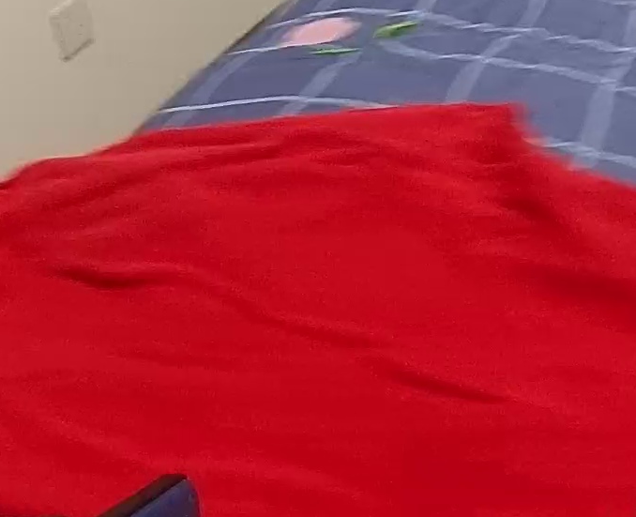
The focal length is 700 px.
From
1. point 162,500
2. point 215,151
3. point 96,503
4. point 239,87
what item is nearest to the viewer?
point 162,500

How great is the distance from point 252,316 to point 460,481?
85 millimetres

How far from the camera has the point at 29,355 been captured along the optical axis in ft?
0.732

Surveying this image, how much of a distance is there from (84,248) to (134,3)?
1157mm

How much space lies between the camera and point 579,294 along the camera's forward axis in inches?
8.08

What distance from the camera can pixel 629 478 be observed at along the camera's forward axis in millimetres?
160

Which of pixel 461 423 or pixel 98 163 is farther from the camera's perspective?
pixel 98 163

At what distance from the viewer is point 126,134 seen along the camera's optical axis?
1.334 m

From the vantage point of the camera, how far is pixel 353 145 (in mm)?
257

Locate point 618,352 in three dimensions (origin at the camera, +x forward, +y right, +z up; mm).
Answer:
(189, 87, -27)

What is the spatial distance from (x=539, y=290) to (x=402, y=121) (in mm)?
93

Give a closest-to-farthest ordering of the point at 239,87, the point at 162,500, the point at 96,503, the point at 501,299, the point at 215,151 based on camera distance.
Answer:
the point at 162,500 → the point at 96,503 → the point at 501,299 → the point at 215,151 → the point at 239,87

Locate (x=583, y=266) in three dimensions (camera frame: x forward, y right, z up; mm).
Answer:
(207, 82, -2)

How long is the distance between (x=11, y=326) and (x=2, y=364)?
1.7cm

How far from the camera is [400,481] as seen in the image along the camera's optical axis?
0.175 metres

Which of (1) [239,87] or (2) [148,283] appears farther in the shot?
(1) [239,87]

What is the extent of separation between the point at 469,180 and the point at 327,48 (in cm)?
17.2

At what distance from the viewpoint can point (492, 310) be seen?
8.27 inches

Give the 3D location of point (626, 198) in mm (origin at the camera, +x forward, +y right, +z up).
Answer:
(225, 106, 22)

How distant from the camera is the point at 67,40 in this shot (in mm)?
1134

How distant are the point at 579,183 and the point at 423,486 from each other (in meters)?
0.122

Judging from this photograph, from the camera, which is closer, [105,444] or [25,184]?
[105,444]

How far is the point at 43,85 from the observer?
110.9cm
